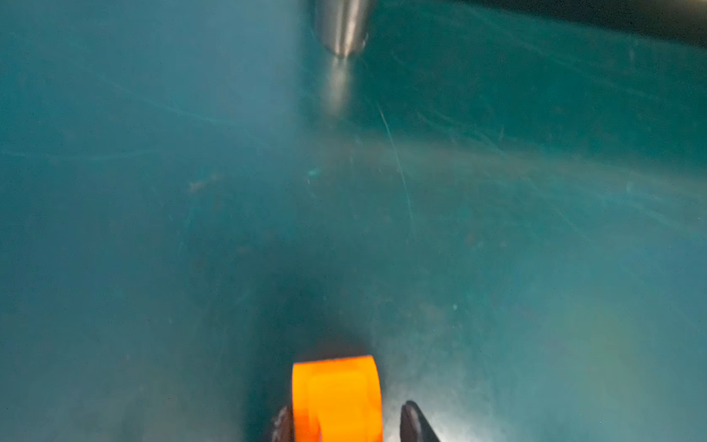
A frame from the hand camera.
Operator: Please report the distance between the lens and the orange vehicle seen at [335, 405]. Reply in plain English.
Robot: From the viewpoint of this photo, the orange vehicle seen at [335, 405] is 3.0 inches away.
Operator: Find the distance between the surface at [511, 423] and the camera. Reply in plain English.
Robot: The z-distance from the camera to the surface at [511, 423] is 4.3 inches.
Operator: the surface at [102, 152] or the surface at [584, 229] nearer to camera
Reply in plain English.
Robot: Weighing the surface at [102, 152] against the surface at [584, 229] for camera distance, the nearer is the surface at [102, 152].
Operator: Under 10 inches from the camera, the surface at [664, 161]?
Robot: Yes.
